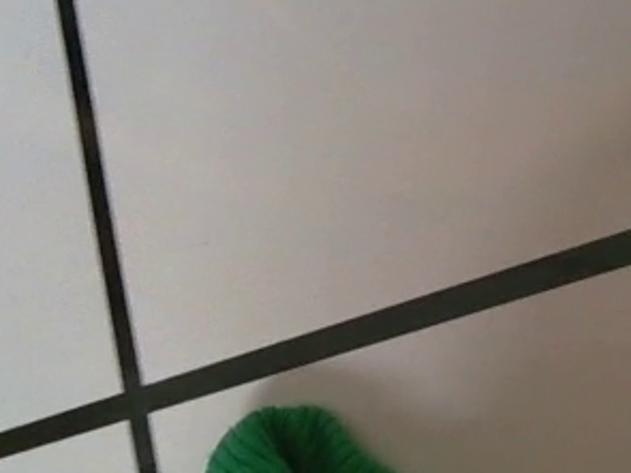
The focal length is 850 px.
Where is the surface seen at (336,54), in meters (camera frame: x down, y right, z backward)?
(-0.024, 0.003, -0.117)

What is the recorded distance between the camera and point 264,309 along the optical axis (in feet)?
0.381

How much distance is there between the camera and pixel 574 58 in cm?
10.0

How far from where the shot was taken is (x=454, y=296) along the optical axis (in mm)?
103

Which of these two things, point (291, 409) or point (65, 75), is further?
point (65, 75)

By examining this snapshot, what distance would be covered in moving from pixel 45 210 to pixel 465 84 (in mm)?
70

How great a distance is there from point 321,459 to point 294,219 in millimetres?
32

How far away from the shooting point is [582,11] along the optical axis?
0.101 meters

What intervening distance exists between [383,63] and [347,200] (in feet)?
0.061

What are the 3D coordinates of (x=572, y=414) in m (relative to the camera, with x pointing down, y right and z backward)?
(0.020, 0.029, -0.093)

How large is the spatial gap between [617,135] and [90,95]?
0.266 ft

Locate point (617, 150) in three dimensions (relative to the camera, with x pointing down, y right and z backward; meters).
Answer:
(-0.010, 0.035, -0.096)

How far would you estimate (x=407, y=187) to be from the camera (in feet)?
0.356

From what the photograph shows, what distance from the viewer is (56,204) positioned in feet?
0.452

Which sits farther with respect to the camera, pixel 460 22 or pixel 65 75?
pixel 65 75

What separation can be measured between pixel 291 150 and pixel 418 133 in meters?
0.019

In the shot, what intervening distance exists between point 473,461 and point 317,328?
0.089 feet

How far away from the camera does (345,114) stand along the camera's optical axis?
11.5 cm

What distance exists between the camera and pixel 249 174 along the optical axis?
0.121m

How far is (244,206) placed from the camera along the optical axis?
0.395ft

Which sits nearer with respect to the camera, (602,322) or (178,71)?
(602,322)

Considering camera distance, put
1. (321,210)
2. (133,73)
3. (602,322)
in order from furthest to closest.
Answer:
(133,73)
(321,210)
(602,322)

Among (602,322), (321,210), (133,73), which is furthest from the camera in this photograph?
(133,73)
